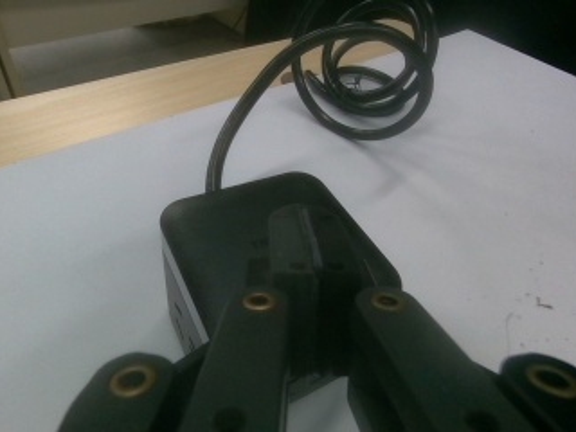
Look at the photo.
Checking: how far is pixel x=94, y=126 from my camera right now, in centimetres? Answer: Around 26.2 centimetres.
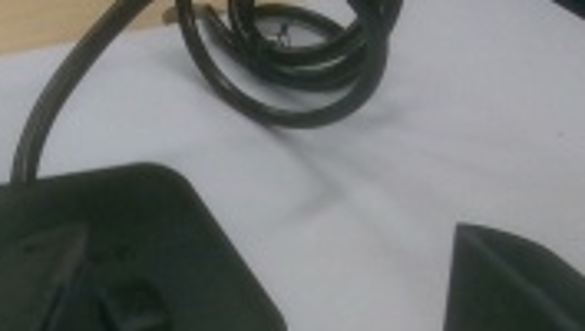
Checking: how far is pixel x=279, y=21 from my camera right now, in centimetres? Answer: Around 37.1 centimetres.
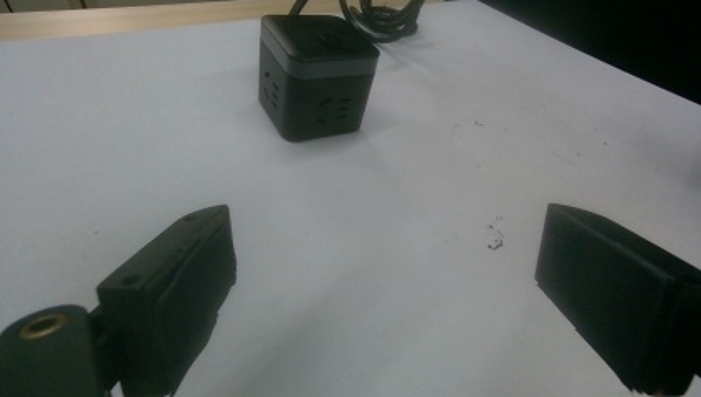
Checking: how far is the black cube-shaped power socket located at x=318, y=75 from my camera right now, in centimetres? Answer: Around 20.2 centimetres.
